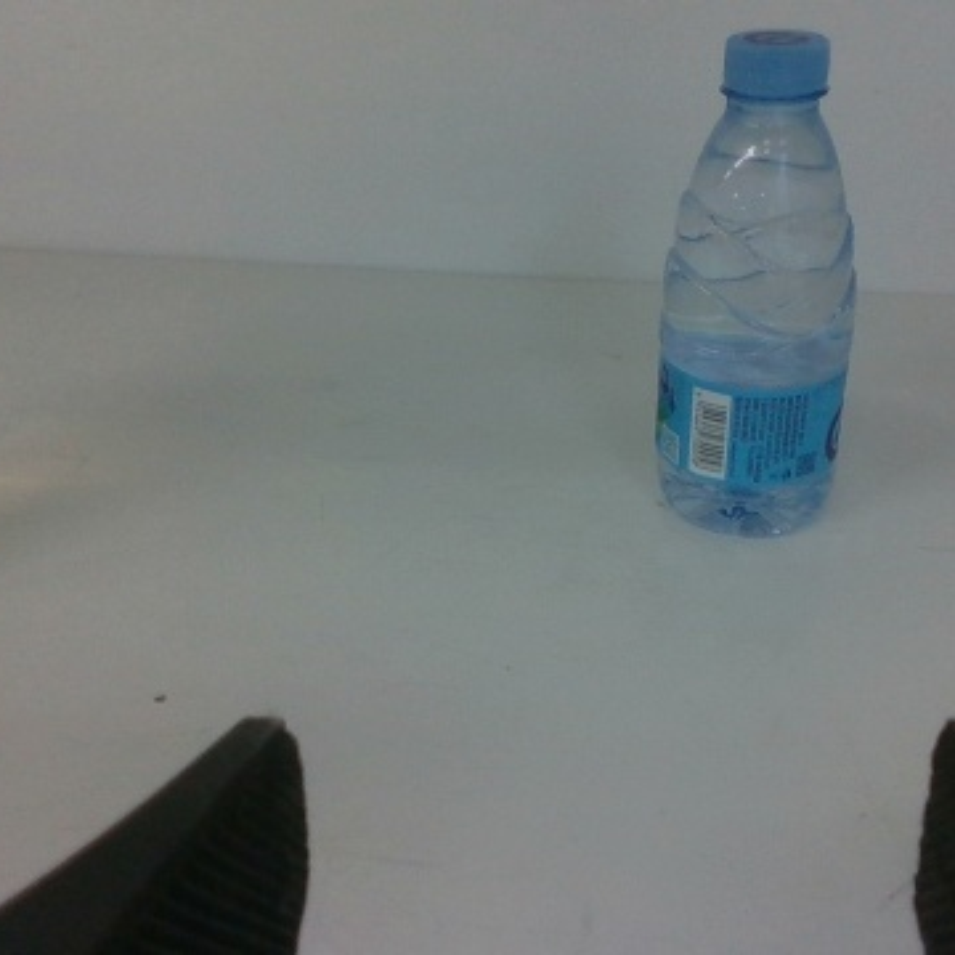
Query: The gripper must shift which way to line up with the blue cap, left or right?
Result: right
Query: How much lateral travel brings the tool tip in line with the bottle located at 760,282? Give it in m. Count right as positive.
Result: +0.056
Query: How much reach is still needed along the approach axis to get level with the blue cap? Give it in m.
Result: 0.268
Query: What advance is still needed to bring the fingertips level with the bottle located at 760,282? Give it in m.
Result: 0.273
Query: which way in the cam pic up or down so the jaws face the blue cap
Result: up
